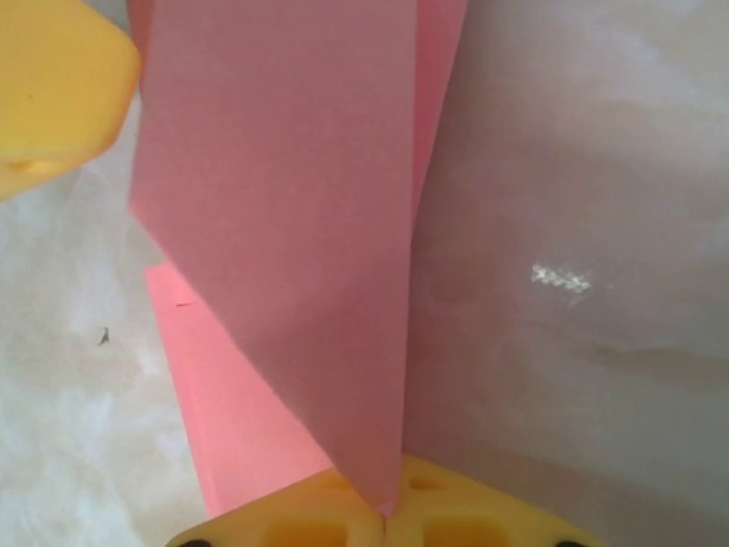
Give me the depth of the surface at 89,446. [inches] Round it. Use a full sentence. The camera is separated from the surface at 89,446 by 6 in.
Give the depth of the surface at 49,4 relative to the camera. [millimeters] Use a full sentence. The z-distance from the camera to the surface at 49,4 is 63 mm.
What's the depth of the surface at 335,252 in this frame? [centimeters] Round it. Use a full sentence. The depth of the surface at 335,252 is 8 cm.
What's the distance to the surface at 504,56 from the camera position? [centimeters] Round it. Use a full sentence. From the lens, the surface at 504,56 is about 10 cm away.
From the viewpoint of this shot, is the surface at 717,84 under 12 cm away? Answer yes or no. Yes.
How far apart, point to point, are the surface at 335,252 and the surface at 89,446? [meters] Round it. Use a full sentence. The distance separating the surface at 335,252 and the surface at 89,446 is roughly 0.10 m.
